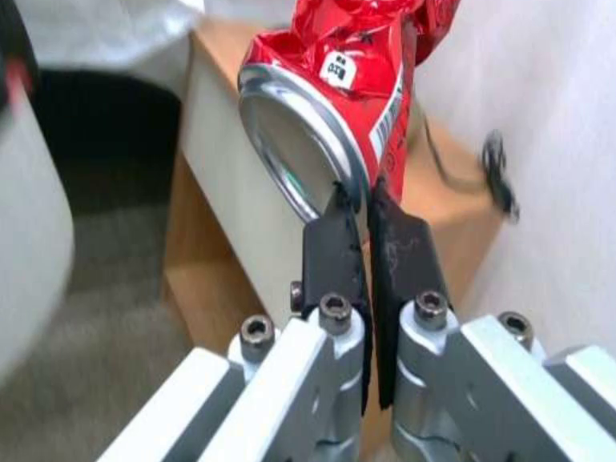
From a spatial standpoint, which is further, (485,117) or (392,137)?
(485,117)

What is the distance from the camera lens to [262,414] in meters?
0.067

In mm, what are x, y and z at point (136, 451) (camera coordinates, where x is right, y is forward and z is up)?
(-27, 64, -26)

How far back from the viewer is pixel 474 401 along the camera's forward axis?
0.077 meters

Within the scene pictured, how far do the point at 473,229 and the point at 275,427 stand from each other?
1.587ft

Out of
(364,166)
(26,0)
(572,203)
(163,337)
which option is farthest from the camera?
(163,337)

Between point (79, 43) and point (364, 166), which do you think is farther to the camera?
point (79, 43)

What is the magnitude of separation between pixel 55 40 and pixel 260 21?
1.196ft

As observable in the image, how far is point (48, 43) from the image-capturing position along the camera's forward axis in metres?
0.480

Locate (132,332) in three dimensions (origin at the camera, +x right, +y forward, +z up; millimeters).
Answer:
(-321, 732, -139)

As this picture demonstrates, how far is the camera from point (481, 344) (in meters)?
0.075

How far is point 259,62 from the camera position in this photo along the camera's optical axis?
13.7 cm

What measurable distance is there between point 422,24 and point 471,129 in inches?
22.44

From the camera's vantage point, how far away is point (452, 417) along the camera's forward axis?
0.085 metres

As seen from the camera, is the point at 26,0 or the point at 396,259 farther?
the point at 26,0

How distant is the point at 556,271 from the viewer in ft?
1.927

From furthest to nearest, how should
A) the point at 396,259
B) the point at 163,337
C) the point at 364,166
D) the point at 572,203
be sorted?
the point at 163,337 > the point at 572,203 > the point at 364,166 > the point at 396,259

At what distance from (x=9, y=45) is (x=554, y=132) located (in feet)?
2.087

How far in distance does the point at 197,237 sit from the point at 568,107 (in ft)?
2.153

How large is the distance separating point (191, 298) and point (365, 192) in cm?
65.3

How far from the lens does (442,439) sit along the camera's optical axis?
95 mm

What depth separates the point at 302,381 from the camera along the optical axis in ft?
0.238

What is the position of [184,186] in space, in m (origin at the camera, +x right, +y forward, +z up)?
(-0.220, 0.706, 0.061)
